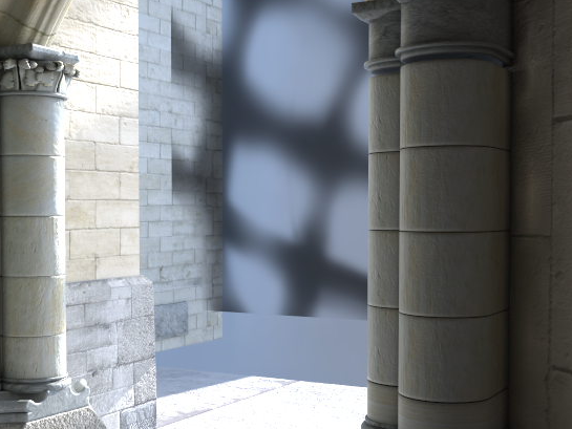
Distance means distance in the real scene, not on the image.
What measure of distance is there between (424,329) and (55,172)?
1683 mm

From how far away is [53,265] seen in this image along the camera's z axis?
11.6 feet

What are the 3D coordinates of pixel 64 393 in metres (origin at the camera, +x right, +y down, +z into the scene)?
(-0.86, 0.70, 3.57)

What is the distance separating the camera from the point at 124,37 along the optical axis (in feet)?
15.0

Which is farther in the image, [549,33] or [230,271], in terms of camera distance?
[230,271]

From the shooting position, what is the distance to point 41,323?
350cm

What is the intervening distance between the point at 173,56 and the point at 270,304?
1502mm

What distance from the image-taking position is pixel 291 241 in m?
4.89

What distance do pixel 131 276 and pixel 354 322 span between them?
503 centimetres

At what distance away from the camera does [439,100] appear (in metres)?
2.53

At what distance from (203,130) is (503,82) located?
2.69 metres

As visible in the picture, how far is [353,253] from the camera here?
15.5 ft

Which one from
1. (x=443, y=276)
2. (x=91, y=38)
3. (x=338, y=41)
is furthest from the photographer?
(x=338, y=41)

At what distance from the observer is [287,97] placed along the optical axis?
4900 millimetres

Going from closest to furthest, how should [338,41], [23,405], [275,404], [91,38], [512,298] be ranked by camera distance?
[512,298]
[23,405]
[91,38]
[338,41]
[275,404]

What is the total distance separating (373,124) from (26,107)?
141cm

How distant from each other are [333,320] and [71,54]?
622 centimetres

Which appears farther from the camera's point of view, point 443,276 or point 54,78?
point 54,78

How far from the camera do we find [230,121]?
5064mm

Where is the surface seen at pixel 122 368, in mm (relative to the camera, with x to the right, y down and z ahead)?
(-798, 752, 4477)

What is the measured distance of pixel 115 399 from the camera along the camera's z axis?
174 inches

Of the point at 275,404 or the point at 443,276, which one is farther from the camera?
the point at 275,404

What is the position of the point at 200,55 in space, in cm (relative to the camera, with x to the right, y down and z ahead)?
(-47, -88, 515)
